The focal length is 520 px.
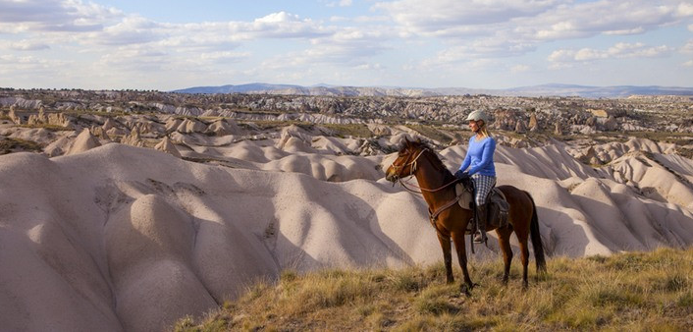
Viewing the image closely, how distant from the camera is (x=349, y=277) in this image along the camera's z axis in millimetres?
11125

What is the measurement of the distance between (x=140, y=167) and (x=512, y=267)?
2443cm

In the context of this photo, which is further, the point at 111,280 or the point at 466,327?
the point at 111,280

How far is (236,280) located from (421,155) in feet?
54.0

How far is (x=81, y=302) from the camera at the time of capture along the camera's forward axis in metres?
18.5

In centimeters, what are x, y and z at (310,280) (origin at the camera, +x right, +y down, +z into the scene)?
(-78, 248, 1130)

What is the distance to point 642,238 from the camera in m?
41.3

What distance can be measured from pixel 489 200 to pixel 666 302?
314 cm

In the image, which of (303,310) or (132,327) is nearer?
(303,310)

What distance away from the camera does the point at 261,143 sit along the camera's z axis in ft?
255

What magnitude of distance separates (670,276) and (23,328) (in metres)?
17.2

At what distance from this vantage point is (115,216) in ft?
82.0

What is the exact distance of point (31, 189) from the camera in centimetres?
2372

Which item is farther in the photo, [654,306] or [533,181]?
[533,181]

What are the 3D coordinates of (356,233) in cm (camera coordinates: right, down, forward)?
(61, 396, 3073)

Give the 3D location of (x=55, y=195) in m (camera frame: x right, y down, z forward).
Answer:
(-13.61, 1.40, 24.41)

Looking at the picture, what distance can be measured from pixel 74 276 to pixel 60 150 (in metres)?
34.4

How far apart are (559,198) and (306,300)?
35.7m

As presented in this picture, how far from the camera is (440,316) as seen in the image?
8453mm

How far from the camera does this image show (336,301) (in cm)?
977

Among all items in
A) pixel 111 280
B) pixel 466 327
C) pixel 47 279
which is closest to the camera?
pixel 466 327

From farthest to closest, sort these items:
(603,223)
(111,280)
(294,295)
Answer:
1. (603,223)
2. (111,280)
3. (294,295)

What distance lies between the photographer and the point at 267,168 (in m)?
53.3
